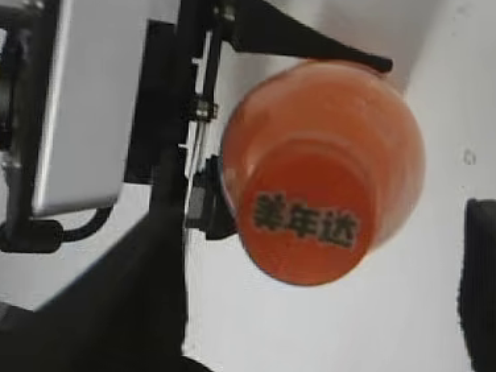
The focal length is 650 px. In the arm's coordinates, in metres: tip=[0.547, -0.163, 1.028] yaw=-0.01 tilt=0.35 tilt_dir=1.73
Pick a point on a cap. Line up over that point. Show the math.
Cap: pixel (304, 215)
Going straight down, the gripper lands at: (325, 253)
Offset right in the picture ~ -0.004 m
Offset up in the picture ~ 0.007 m
Picture right, in the arm's axes = (cos(yaw), sin(yaw)) = (cos(-0.01), sin(-0.01)) = (1.000, -0.010)
Picture up, in the arm's axes = (-sin(yaw), cos(yaw)) = (0.010, 1.000)
Move = offset right * picture right + offset up * picture up = -0.004 * (1.000, -0.010) + 0.007 * (0.010, 1.000) = (-0.004, 0.007) m
Goal = tip + move = (0.547, -0.163) + (-0.004, 0.007) = (0.543, -0.156) m
Length of the move = sqrt((-0.004)**2 + 0.007**2) = 0.008 m
Lined up already (within 0.02 m)? 0.008 < 0.02, so yes
